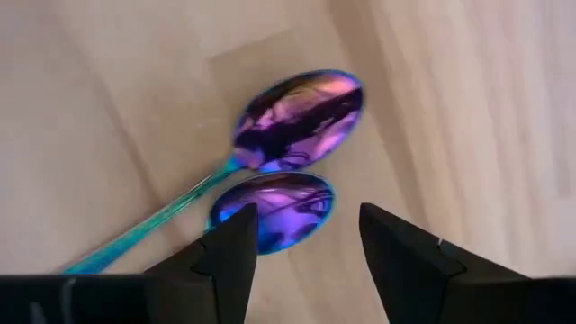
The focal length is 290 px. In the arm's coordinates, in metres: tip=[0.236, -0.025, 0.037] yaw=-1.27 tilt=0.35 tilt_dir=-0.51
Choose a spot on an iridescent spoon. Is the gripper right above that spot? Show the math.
Iridescent spoon: at (292, 194)
Going straight down, the gripper lands at: (293, 195)
Offset right in the picture ≈ 0.000 m
Offset up in the picture ≈ 0.000 m
Picture right, in the arm's axes = (cos(yaw), sin(yaw)) = (cos(-1.27), sin(-1.27)) = (0.296, -0.955)
Picture up, in the arm's axes = (-sin(yaw), cos(yaw)) = (0.955, 0.296)
Move = offset right × picture right + offset up × picture up = 0.000 × (0.296, -0.955) + 0.000 × (0.955, 0.296) = (0.000, 0.000) m
Target = tip + move = (0.236, -0.025) + (0.000, 0.000) = (0.236, -0.025) m
Distance to move = √(0.000² + 0.000²) = 0.000 m
Lined up (within 0.02 m)? 0.000 < 0.02, so yes
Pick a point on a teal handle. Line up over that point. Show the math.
Teal handle: at (93, 265)
Going straight down, the gripper lands at: (293, 195)
Offset right in the picture ≈ -0.093 m
Offset up in the picture ≈ -0.034 m
Picture right, in the arm's axes = (cos(yaw), sin(yaw)) = (cos(-1.27), sin(-1.27)) = (0.296, -0.955)
Picture up, in the arm's axes = (-sin(yaw), cos(yaw)) = (0.955, 0.296)
Move = offset right × picture right + offset up × picture up = -0.093 × (0.296, -0.955) + (-0.034) × (0.955, 0.296) = (-0.060, 0.079) m
Target = tip + move = (0.236, -0.025) + (-0.060, 0.079) = (0.176, 0.054) m
Distance to move = √((-0.060)² + 0.079²) = 0.099 m
Lined up to begin with (within 0.02 m)? 0.099 ≥ 0.02, so no
